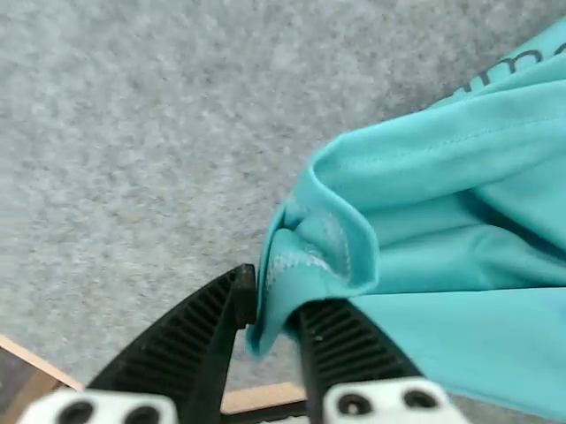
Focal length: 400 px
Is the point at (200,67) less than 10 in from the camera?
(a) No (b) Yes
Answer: (b) Yes
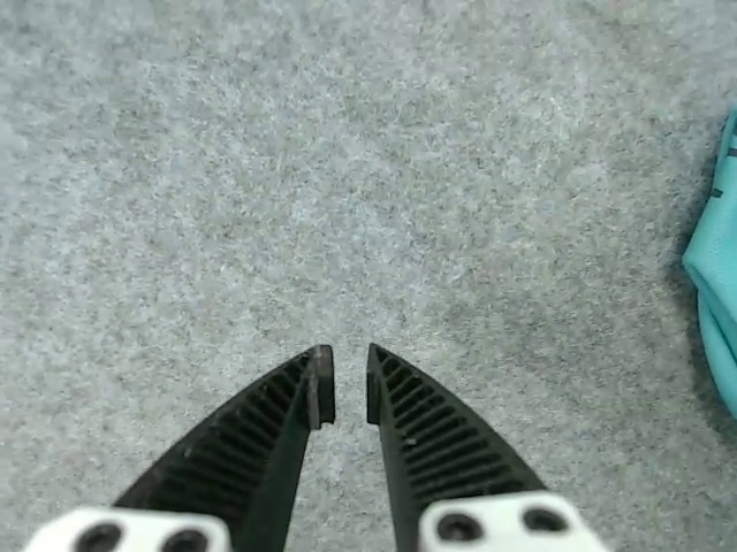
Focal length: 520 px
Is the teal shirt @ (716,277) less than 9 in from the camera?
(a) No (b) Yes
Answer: (b) Yes
